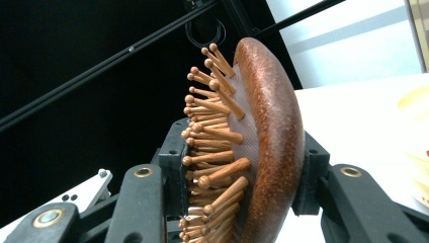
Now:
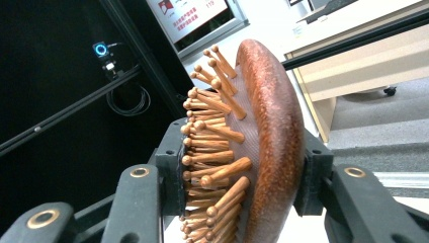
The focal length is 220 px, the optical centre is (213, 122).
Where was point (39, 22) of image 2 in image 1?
out of view
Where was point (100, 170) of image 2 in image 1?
[178, 97]
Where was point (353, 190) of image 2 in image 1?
on the gripper
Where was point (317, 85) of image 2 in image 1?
out of view
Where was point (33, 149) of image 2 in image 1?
[128, 68]
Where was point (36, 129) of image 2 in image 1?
[131, 49]
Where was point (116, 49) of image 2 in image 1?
out of view
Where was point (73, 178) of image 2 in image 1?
[157, 100]
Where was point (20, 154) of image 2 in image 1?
[119, 71]
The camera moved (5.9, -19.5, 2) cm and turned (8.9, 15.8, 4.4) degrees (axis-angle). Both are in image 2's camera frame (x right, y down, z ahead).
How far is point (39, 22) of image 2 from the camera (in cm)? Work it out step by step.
Match in image 1: out of view, so can't triangulate
Estimated depth: about 108.4 cm
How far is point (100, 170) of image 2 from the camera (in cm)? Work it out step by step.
Match in image 1: (178, 97)
Lens distortion: small
Corrected for the turn = (178, 97) rotated by (-8.9, -15.8, -4.4) degrees = (111, 136)
Shift in y = 136 - 170 = -34 px
Pixels from centre = 136 - 122 = 14 px
Depth = (focal length * move down - pixels from centre * move ahead) / shift = (220 * (-19.5) - 14 * 2) / (-34) = (-4290 - 28) / (-34) = -4318 / (-34) = 127.0 cm
